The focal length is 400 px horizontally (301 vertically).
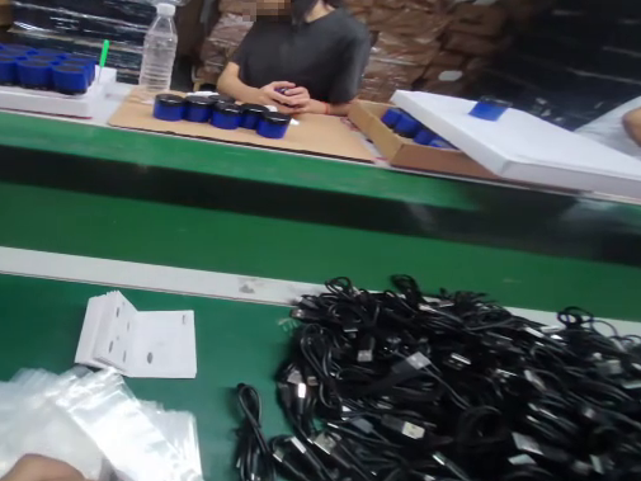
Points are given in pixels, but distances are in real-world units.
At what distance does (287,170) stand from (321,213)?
0.442 feet

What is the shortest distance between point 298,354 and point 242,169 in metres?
0.43

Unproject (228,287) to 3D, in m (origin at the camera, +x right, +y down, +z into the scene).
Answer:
(-0.095, 0.066, 0.410)

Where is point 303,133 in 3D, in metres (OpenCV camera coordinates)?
(-0.035, -0.301, 0.855)

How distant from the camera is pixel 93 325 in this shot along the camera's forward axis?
280mm

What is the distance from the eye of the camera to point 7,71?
53.7 centimetres

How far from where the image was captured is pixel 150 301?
35.3 cm

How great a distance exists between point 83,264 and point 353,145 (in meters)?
0.67

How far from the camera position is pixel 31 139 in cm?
51.3

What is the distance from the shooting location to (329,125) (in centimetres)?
95.4

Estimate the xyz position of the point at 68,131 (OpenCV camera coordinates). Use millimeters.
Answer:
(-417, -248, 575)

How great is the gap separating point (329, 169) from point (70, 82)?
500 millimetres

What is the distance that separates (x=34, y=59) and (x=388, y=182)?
2.290ft

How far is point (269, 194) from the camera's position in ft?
2.43

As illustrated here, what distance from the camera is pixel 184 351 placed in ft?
1.06

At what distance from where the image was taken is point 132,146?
0.59 meters

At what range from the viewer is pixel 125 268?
0.37m
